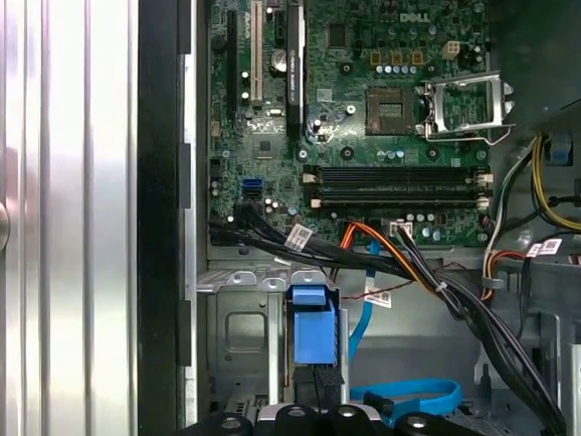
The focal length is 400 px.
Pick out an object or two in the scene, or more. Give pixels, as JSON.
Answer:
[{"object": "blue flat cable", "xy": [440, 402]}]

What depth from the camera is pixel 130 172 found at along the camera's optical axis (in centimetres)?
36.8

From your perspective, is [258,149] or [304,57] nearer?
[304,57]

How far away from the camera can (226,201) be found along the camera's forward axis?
34.6 centimetres

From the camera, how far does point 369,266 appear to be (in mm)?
292

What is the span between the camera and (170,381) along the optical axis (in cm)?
18.4

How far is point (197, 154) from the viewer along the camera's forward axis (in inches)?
7.99

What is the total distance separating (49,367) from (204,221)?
202mm

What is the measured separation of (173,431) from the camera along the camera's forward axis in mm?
183

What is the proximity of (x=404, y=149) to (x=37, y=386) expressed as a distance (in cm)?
39.4

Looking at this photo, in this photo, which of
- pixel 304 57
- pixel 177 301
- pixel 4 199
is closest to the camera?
pixel 177 301

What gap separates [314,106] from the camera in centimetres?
35.4

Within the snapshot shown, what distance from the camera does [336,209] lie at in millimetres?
344

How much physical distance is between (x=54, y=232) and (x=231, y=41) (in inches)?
9.22

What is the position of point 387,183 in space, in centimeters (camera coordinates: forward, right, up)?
(34.1, 8.2, 2.9)

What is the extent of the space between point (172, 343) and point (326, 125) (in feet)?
0.770

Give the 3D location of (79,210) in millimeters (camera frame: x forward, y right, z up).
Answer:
(363, -193, 6)

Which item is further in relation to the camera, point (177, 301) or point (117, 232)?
point (117, 232)
